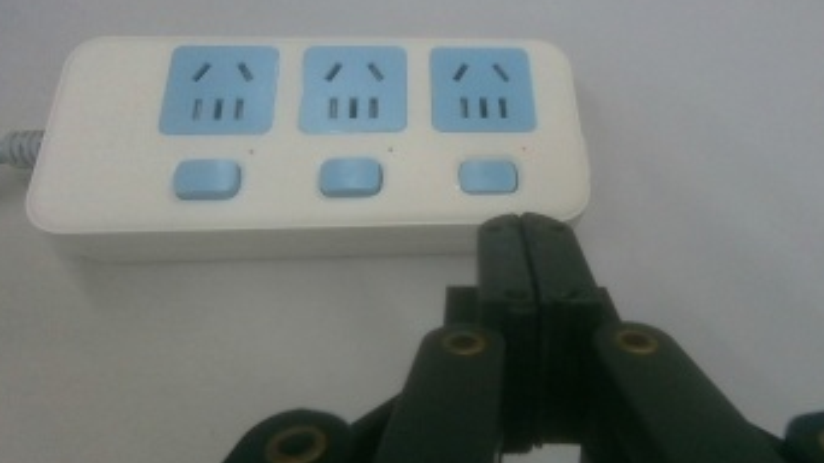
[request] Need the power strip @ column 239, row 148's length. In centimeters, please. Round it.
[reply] 17
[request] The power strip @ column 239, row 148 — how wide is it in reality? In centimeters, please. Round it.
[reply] 7
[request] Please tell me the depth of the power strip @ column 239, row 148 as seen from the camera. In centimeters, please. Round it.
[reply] 16
